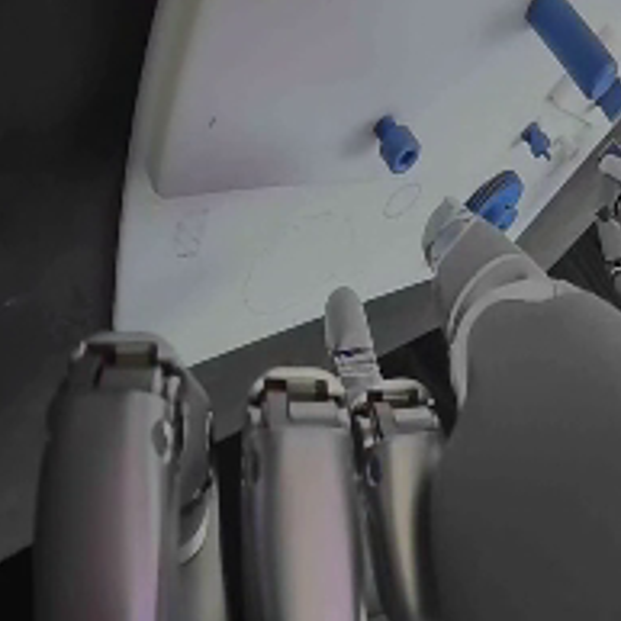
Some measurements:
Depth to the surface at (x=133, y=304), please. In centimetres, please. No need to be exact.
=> about 17 centimetres
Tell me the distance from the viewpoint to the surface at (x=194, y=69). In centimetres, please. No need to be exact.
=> about 10 centimetres
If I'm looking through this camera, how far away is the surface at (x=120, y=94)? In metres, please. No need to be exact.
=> about 0.11 metres
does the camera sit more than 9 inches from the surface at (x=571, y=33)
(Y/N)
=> N
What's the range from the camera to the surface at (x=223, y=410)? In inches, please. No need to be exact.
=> about 12 inches
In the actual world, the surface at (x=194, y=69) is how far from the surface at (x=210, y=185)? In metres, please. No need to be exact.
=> about 0.03 metres
